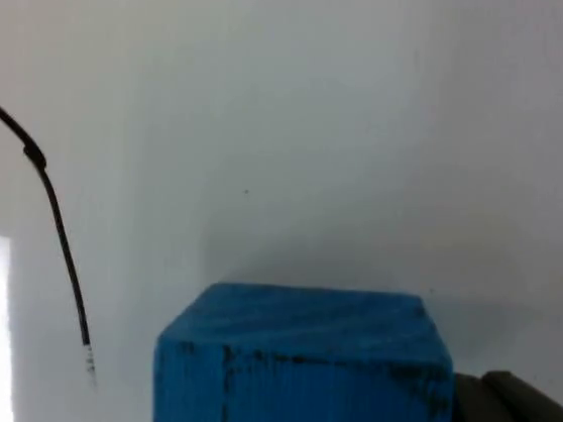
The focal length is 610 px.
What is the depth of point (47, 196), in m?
0.164
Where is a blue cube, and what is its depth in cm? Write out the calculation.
Location: (303, 386)
Opposite edges: (153, 380), (453, 380)
Apparent size = 453 − 153 = 300 px
Real size ≈ 5.4 cm
Distance = focal length × real size / apparent size = 610 × 5.4 / 300 = 11.0 cm
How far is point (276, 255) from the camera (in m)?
0.155
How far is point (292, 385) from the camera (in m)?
0.109
